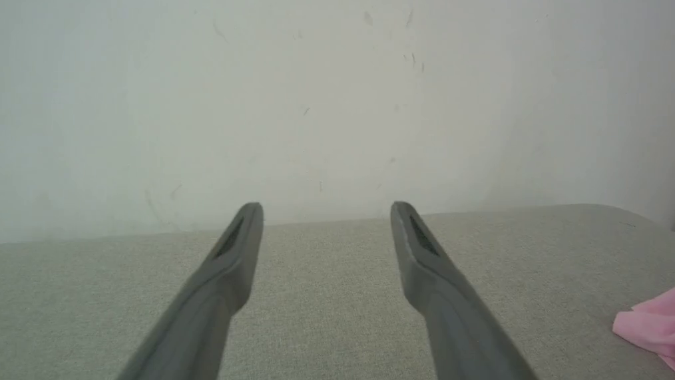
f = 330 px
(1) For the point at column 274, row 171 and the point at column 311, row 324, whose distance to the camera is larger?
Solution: point at column 274, row 171
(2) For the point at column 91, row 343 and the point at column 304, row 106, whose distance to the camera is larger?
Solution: point at column 304, row 106
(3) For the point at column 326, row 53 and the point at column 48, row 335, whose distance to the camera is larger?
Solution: point at column 326, row 53
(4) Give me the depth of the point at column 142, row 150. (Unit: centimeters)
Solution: 46.4
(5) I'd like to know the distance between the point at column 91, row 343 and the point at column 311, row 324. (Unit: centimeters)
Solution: 16.1
